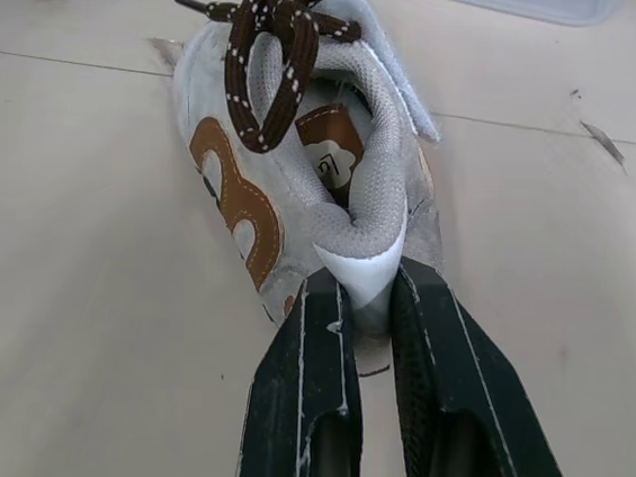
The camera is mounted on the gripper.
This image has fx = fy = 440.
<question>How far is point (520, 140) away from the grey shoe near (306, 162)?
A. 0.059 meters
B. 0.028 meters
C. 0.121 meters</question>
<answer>C. 0.121 meters</answer>
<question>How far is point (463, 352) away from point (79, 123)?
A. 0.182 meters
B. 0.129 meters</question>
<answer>A. 0.182 meters</answer>
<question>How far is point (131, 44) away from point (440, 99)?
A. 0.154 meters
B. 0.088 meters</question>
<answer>A. 0.154 meters</answer>
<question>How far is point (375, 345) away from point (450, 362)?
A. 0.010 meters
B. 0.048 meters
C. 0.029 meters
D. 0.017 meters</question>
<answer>C. 0.029 meters</answer>
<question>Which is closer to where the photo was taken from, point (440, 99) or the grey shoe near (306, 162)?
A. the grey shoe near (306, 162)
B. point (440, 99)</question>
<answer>A. the grey shoe near (306, 162)</answer>
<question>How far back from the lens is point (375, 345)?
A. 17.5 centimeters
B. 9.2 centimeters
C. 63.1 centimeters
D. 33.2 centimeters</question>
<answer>B. 9.2 centimeters</answer>
